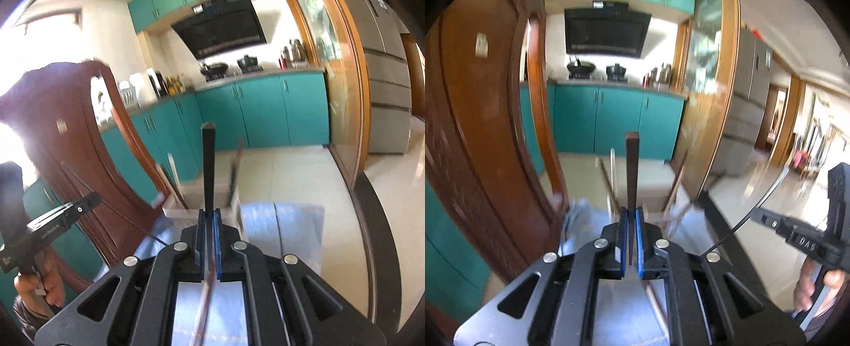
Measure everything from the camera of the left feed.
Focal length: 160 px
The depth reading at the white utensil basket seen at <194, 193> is 357 mm.
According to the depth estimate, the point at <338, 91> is 828 mm from the camera.
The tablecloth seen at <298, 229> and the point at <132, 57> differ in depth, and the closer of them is the tablecloth seen at <298, 229>.
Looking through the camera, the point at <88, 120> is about 303 mm away.
